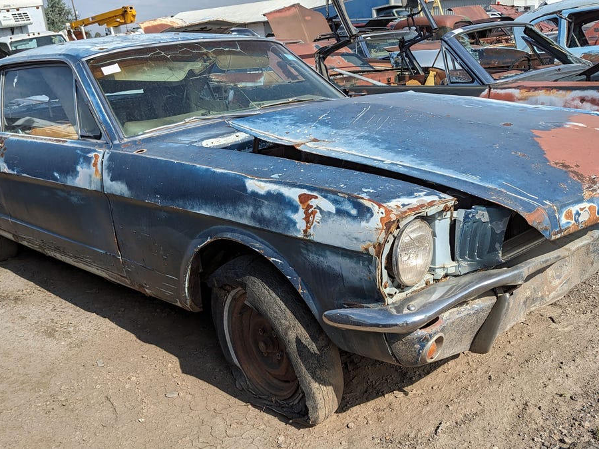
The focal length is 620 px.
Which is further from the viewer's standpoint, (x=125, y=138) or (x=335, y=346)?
(x=125, y=138)

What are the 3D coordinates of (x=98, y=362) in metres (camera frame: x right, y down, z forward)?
(-1.05, 0.72, 3.20)

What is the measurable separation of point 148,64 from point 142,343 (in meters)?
1.52

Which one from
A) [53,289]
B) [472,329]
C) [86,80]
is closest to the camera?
[472,329]

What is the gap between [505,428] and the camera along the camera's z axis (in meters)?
2.38

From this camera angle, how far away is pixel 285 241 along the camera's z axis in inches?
88.8

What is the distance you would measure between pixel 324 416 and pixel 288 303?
50cm

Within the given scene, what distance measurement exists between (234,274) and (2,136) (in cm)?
214

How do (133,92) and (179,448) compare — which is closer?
(179,448)

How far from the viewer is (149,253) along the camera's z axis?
2882 millimetres

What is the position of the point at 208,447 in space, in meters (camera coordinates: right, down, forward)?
(-0.37, 0.90, 2.48)

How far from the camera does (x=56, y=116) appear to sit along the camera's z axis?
3.46m

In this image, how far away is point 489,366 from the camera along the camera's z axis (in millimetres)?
2822

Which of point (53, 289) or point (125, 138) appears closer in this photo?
point (125, 138)

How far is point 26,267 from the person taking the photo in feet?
15.3

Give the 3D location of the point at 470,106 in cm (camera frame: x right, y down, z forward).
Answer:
(87, -60, 314)

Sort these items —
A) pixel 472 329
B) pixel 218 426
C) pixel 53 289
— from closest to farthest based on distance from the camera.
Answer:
pixel 472 329
pixel 218 426
pixel 53 289

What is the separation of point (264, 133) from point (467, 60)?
3152mm

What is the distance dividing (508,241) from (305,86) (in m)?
1.88

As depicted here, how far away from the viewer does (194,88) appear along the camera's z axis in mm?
3390

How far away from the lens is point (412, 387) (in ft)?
9.01

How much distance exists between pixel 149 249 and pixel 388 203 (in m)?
1.33

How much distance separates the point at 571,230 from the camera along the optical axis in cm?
211
